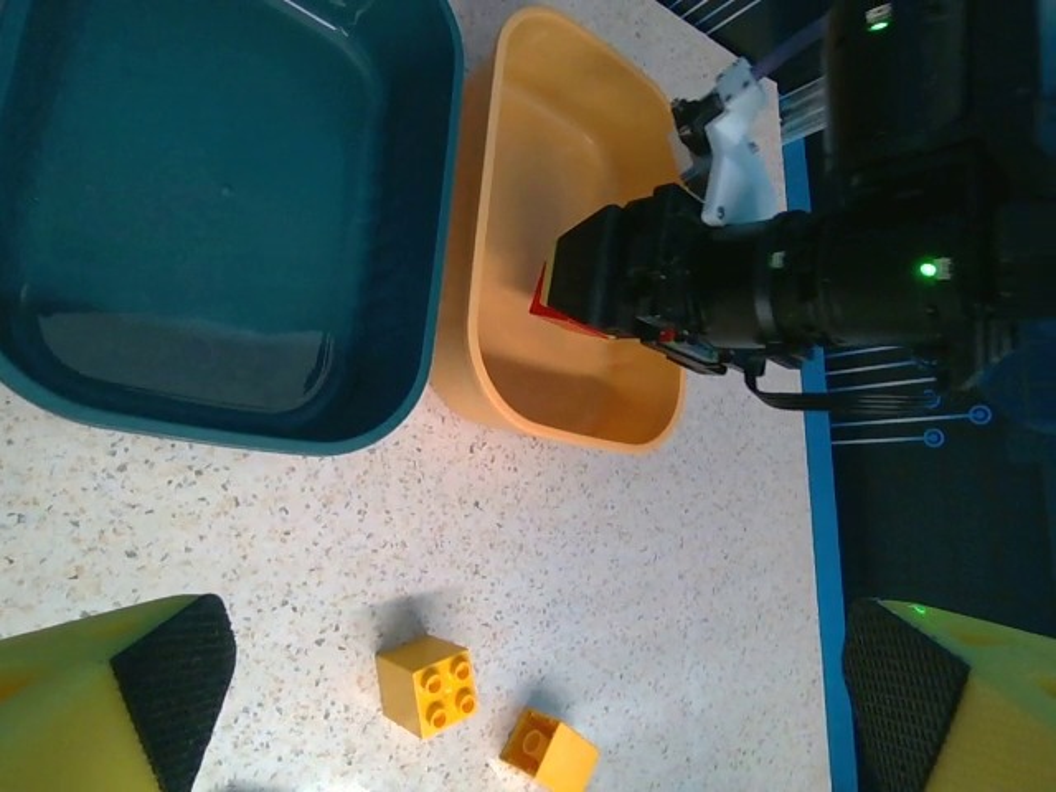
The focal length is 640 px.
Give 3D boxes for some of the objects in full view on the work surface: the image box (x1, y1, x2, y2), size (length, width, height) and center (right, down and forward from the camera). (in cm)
yellow toy brick: [376, 637, 477, 739]; [3.6, 3.4, 4.2]; [-5.3, 13.9, 31.2] cm

